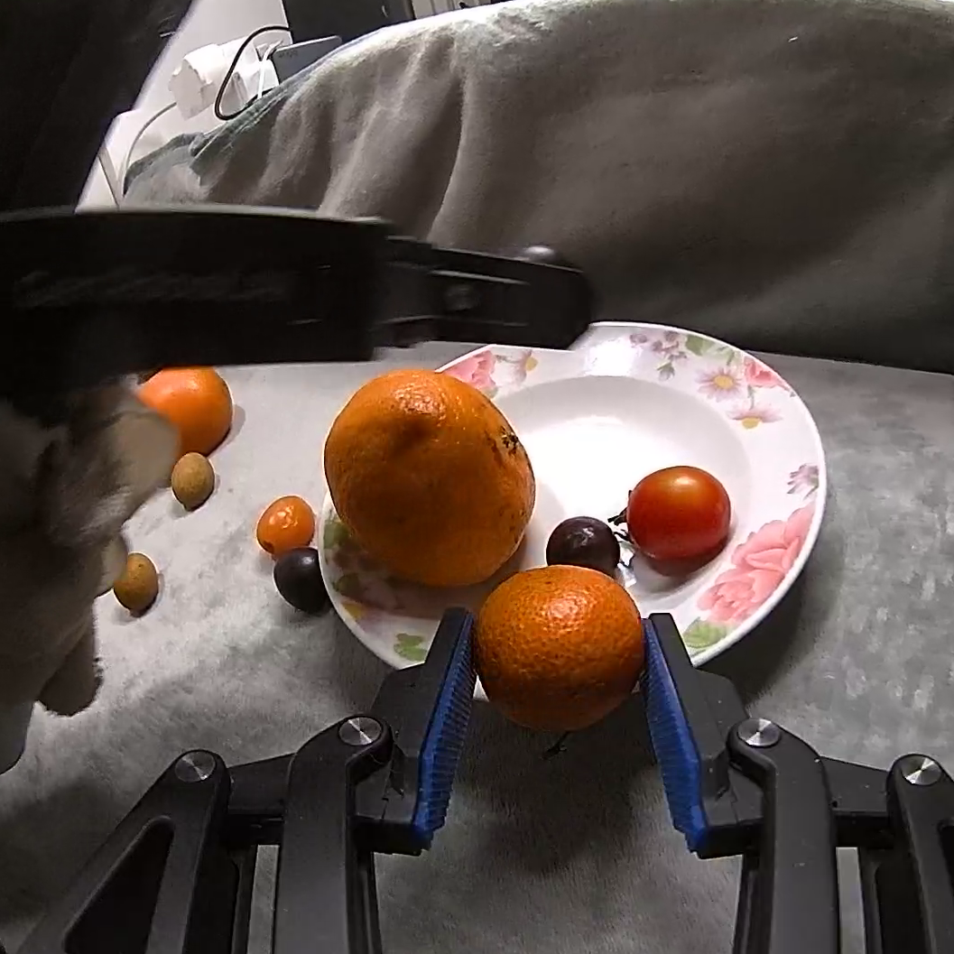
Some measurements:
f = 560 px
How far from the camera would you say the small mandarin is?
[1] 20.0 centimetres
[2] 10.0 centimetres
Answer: 2
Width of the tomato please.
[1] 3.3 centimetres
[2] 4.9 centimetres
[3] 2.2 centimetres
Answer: 1
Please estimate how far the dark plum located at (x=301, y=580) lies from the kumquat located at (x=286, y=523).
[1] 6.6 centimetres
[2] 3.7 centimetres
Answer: 2
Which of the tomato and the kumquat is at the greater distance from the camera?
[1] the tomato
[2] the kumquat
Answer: 2
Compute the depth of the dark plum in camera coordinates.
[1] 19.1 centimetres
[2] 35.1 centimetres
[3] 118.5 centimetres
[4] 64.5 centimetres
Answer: 1
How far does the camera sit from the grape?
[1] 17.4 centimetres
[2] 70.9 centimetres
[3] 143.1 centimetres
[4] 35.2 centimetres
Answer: 1
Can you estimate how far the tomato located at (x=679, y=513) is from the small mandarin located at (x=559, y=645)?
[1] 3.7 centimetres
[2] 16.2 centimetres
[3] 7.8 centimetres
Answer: 3
